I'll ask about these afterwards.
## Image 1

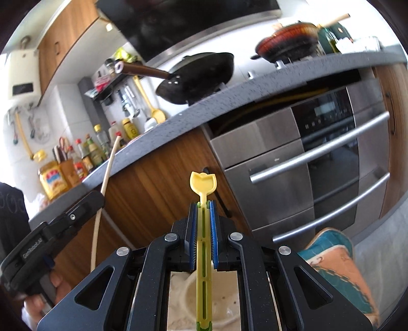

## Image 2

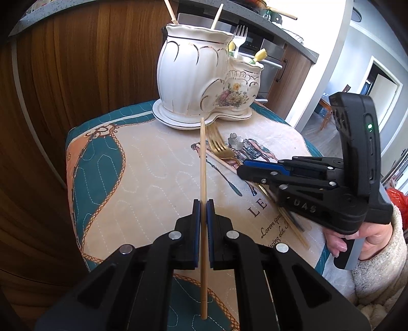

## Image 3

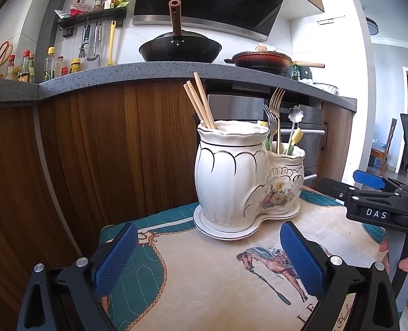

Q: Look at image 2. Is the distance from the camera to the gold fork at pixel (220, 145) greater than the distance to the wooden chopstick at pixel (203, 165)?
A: yes
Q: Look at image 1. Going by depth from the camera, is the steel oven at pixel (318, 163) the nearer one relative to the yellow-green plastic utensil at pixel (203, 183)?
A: no
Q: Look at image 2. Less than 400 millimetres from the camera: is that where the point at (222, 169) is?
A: yes
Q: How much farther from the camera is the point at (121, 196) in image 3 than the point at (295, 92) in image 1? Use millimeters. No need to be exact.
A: 99 millimetres
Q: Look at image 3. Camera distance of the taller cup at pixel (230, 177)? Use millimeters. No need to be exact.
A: 183 millimetres
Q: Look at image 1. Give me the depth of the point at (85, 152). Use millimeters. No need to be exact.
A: 671 millimetres
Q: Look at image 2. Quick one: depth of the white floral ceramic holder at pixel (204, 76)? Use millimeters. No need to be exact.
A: 155 millimetres
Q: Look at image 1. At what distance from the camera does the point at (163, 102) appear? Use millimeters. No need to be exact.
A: 867 millimetres
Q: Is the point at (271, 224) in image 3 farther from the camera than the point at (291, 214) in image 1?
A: no
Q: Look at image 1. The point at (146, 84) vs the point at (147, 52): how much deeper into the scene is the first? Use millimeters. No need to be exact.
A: 156 millimetres
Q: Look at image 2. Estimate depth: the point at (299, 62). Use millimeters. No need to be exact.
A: 683 millimetres
